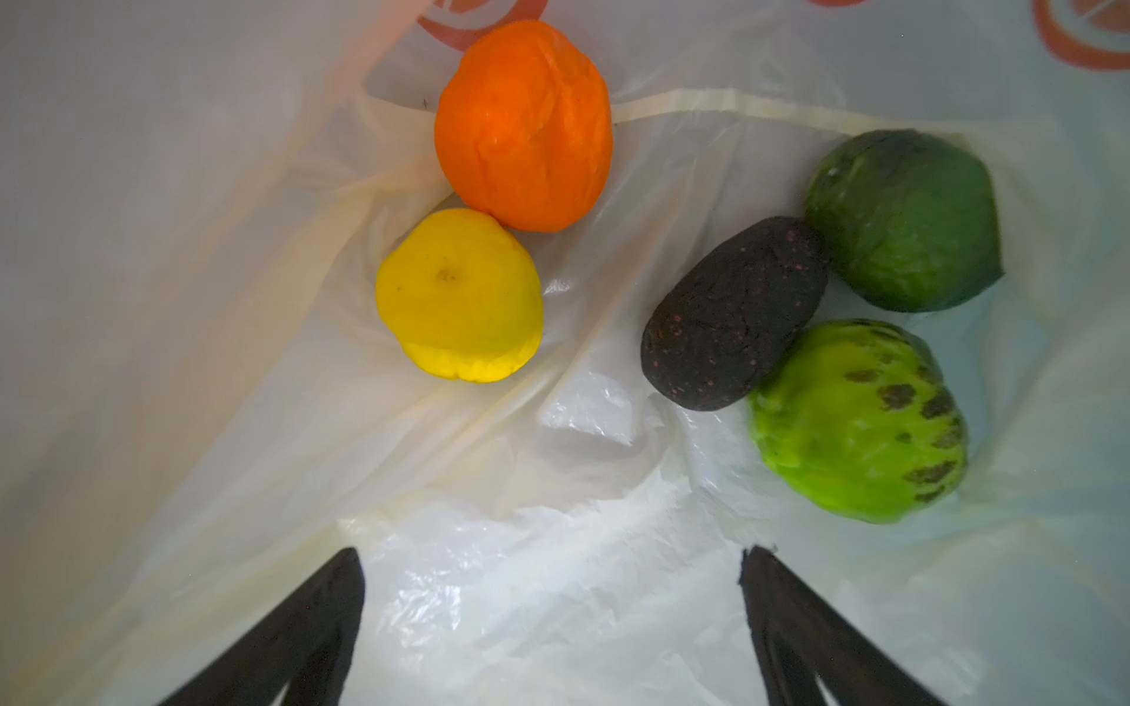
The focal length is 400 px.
Tap the lemon on its side farthest from the dark speckled avocado. Does it scoot left or right as the camera sees it?
right

For an arm entering from the right edge of the camera's view, which of the bumpy light-green ball at x=857, y=421 or the lemon is first in line?
the bumpy light-green ball

Reading the picture as a north-up map, is the bumpy light-green ball at x=857, y=421 further south than the lemon?
yes

If this picture were rotated 90 degrees counterclockwise, which of the dark speckled avocado or the bumpy light-green ball at x=857, y=421 would be further left?
the dark speckled avocado

